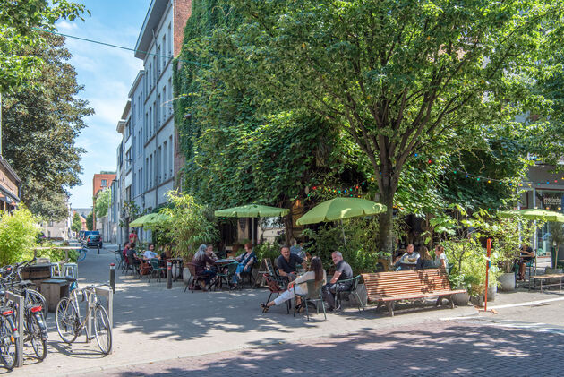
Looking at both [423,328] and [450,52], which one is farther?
[450,52]

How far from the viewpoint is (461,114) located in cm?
1298

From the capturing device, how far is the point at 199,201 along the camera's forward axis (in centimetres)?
2052

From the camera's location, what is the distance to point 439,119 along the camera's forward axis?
1285cm

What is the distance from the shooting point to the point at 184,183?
83.9 ft

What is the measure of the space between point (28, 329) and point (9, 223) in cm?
566

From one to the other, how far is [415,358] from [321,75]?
697 cm

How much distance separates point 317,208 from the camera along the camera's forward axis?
13172mm

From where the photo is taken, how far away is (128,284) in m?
17.1

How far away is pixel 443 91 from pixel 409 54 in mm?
1771

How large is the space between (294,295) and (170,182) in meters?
22.3

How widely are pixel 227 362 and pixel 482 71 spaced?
29.9 ft

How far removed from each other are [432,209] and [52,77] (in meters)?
21.8

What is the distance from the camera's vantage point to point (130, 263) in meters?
20.6

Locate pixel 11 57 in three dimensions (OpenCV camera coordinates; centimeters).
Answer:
(-639, -308, 1171)

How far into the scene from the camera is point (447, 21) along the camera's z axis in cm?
1048

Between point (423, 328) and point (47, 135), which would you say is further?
point (47, 135)

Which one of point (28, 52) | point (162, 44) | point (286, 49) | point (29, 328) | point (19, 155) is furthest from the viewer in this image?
point (162, 44)

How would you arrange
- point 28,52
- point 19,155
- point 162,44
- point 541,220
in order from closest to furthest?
point 541,220, point 28,52, point 19,155, point 162,44

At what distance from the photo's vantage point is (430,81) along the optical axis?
12.6 m

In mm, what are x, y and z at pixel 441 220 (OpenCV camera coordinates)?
(3908, 788, 12141)

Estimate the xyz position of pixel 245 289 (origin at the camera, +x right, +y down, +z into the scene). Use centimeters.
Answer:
(-109, 305, 1497)
